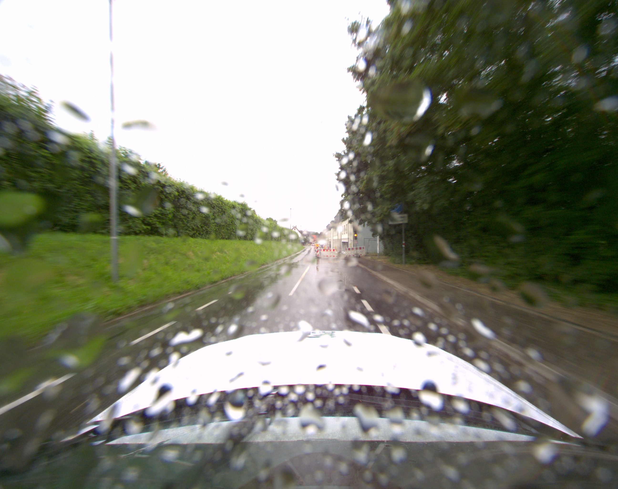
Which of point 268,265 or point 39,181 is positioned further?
point 268,265

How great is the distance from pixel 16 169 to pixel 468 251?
1422cm

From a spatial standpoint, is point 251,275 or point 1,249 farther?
point 251,275

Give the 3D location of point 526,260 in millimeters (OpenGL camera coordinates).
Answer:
(5586, -446, -6074)

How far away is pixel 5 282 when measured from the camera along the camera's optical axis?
438 centimetres

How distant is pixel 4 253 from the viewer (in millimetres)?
4822

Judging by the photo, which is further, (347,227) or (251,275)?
(347,227)

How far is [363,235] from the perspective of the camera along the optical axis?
3339 centimetres

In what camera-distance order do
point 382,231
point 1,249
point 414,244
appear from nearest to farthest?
point 1,249, point 414,244, point 382,231

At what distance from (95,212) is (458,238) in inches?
566

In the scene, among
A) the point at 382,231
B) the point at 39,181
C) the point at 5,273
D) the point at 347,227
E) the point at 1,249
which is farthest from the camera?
the point at 347,227

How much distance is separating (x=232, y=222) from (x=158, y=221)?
9947mm

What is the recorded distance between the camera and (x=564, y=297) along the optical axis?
5111 mm

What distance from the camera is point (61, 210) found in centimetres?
742

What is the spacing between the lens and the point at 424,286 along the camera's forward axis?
710 cm

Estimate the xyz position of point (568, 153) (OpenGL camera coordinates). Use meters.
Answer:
(4.82, 1.67, -4.37)

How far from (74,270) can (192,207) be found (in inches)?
407

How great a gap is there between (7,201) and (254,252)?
14769mm

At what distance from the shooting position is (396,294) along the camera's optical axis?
22.3 feet

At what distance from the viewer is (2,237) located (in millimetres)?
5394

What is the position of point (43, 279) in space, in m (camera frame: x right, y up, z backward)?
(-5.76, -0.76, -4.95)

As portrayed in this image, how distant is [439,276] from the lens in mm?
8872

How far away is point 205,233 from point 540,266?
1805cm
